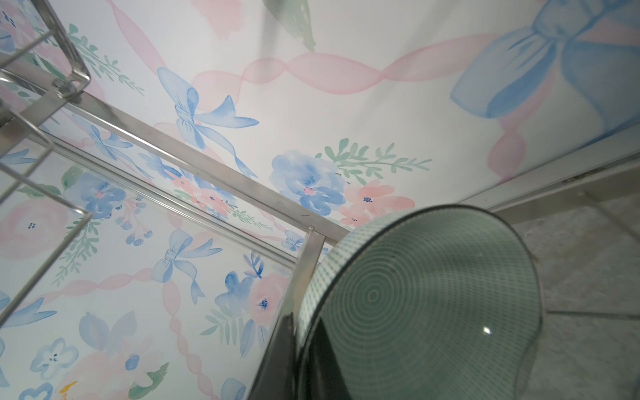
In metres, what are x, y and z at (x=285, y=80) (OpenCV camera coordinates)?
(-0.019, -0.120, 0.239)

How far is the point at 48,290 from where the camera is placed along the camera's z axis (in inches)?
21.04

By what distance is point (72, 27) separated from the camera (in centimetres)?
30.5

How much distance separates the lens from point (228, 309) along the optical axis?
0.644m

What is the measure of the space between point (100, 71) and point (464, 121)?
1.670 feet

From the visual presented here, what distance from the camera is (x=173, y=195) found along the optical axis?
670 millimetres

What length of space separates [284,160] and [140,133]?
0.216m

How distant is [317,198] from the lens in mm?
395

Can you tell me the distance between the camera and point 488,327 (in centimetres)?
10.5

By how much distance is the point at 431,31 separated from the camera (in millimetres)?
161

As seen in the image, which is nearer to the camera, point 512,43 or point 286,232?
point 512,43

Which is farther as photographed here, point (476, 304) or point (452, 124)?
point (452, 124)

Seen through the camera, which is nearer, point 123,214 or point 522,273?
point 522,273

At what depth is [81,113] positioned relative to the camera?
143 mm

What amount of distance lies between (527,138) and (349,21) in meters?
0.175

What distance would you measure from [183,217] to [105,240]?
0.641 ft

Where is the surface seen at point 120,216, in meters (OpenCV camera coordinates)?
(-0.523, 0.044, 0.644)

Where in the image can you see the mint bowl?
(415, 304)
